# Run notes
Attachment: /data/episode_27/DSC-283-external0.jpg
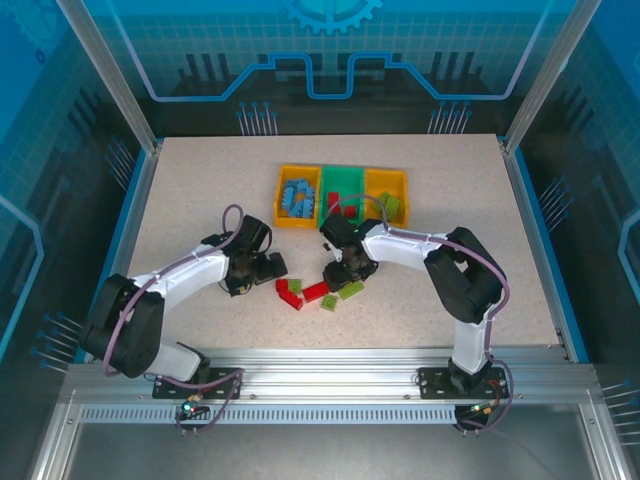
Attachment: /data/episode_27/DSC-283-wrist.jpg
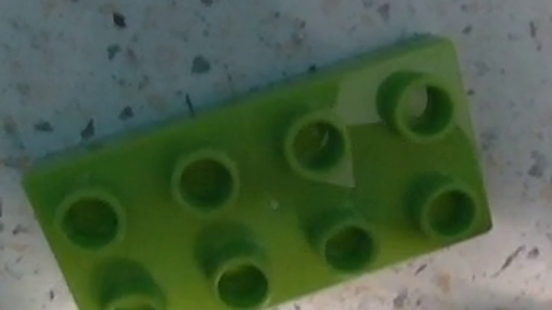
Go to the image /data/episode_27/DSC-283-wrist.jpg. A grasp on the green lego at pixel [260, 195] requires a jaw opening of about 31 millimeters.
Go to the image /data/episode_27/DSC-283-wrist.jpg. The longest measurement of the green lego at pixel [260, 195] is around 62 millimeters.
